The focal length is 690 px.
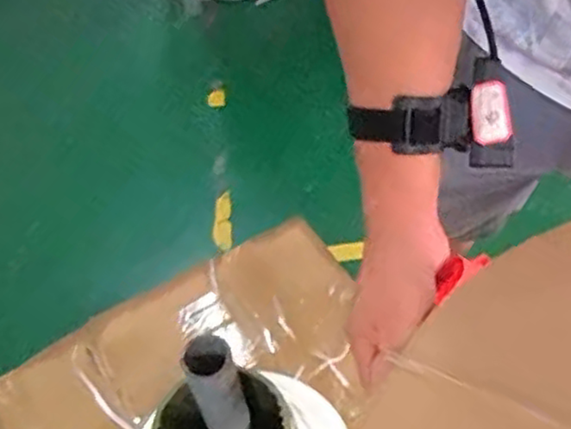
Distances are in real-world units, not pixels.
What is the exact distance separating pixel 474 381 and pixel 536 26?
0.24 m

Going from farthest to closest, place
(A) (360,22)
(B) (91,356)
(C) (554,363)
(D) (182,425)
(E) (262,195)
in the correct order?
(E) (262,195) > (B) (91,356) > (D) (182,425) > (A) (360,22) > (C) (554,363)

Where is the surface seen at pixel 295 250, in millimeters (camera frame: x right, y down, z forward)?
(14, 50, 961)

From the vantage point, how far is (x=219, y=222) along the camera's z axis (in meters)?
1.40

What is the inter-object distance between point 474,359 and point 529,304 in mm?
45

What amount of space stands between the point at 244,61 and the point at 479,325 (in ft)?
4.50

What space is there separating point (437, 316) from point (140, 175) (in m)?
1.52

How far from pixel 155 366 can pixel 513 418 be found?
0.59m

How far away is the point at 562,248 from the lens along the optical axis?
1.269 ft

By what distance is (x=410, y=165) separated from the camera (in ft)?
1.45

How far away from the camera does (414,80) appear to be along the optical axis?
0.43 m

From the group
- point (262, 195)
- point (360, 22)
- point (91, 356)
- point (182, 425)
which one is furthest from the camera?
point (262, 195)

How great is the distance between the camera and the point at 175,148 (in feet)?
5.72

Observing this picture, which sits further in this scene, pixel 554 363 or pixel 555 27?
pixel 555 27

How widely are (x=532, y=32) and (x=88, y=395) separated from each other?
27.80 inches

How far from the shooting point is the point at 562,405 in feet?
1.21

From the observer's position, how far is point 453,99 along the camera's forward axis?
0.43m

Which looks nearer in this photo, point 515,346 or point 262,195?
point 515,346

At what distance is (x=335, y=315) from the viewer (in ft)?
2.95

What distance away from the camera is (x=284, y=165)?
1.45 meters

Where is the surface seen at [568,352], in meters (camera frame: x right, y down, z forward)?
(0.157, 0.076, 0.375)

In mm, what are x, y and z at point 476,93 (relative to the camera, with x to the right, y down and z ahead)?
(121, -77, 431)
